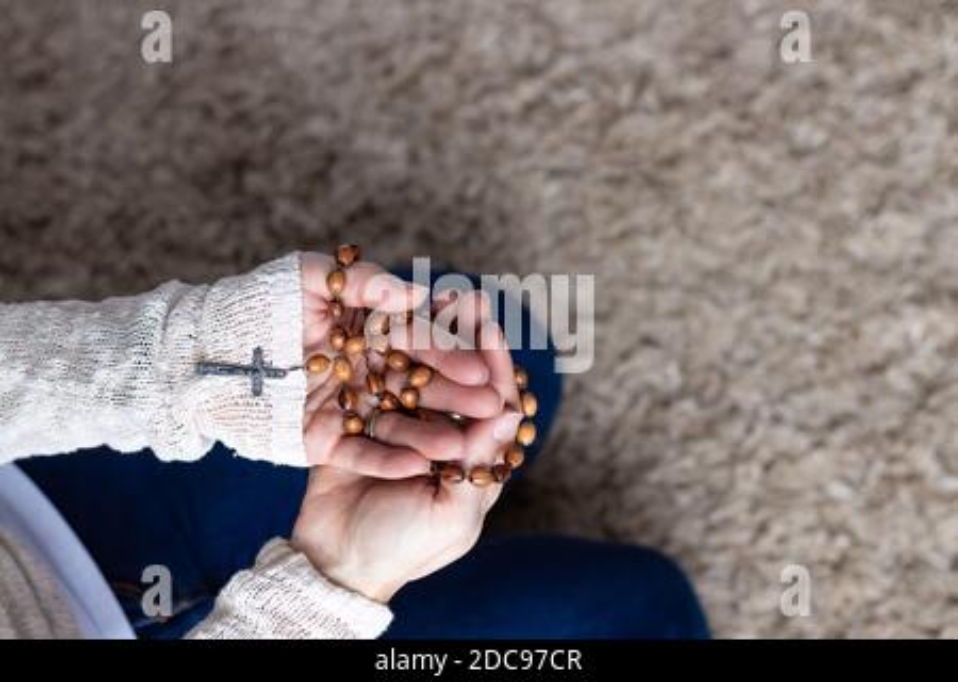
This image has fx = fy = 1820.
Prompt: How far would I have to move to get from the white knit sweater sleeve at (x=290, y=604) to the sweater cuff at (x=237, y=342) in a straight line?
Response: Around 13.7 cm.

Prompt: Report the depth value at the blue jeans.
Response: I'd estimate 107.8 cm.

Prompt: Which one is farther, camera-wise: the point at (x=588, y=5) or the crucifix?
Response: The point at (x=588, y=5) is the farther one.

